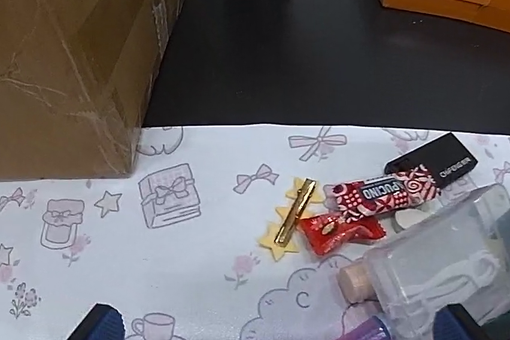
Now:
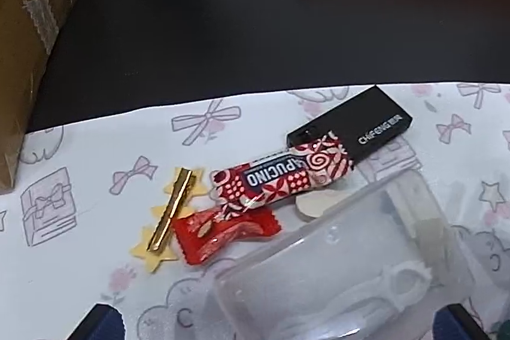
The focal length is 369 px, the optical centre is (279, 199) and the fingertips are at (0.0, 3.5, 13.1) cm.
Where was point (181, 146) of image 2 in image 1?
[298, 161]
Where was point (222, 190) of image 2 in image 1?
[341, 200]
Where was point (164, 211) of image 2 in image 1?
[289, 211]
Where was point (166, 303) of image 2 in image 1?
[286, 286]
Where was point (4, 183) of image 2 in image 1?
[125, 168]
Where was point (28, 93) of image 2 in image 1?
[147, 91]
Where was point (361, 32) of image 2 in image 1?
[434, 86]
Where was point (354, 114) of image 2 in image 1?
[435, 153]
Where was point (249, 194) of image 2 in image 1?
[366, 205]
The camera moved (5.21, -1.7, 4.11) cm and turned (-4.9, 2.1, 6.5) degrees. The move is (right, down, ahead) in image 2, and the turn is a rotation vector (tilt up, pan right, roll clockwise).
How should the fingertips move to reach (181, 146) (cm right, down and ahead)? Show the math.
Match in image 1: (298, 161)
Lens distortion: small
With the camera's turn undone = (298, 161) rotated by (4.9, -2.1, -6.5) degrees = (278, 128)
Parallax in x = 278 - 181 = 97 px
Pixels from centre = 278 - 279 = -1 px
Depth = (focal length * move right - pixels from centre * move ahead) / parallax = (369 * 5.21 - (-1) * 4.11) / 97 = (1922.49 - (-4.11)) / 97 = 1926.6 / 97 = 19.9 cm
Right of the camera ≈ -5.4 cm
Down from the camera ≈ -2.9 cm
Offset = (right, down, depth) - fingertips = (-5.4, -2.9, 19.9) - (0.0, 3.5, 13.1) = (-5.4, -6.4, 6.8) cm
Is that point where the fingertips would close? no
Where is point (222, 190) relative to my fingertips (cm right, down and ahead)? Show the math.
Match in image 1: (341, 200)
Lens distortion: small
With the camera's turn undone = (341, 200) rotated by (4.9, -2.1, -6.5) degrees = (325, 162)
Parallax in x = 325 - 222 = 103 px
Pixels from centre = 325 - 279 = 46 px
Depth = (focal length * move right - pixels from centre * move ahead) / parallax = (369 * 5.21 - 46 * 4.11) / 103 = (1922.49 - 189.06) / 103 = 1733.43 / 103 = 16.8 cm
Right of the camera = (x - centre x) * depth / focal length = (222 - 279) * 16.8 / 369 = -2.6 cm
Down from the camera = (y - centre y) * depth / focal length = (190 - 199) * 16.8 / 369 = -0.4 cm
Offset = (right, down, depth) - fingertips = (-2.6, -0.4, 16.8) - (0.0, 3.5, 13.1) = (-2.6, -3.9, 3.7) cm
Is that point where the fingertips would close? no
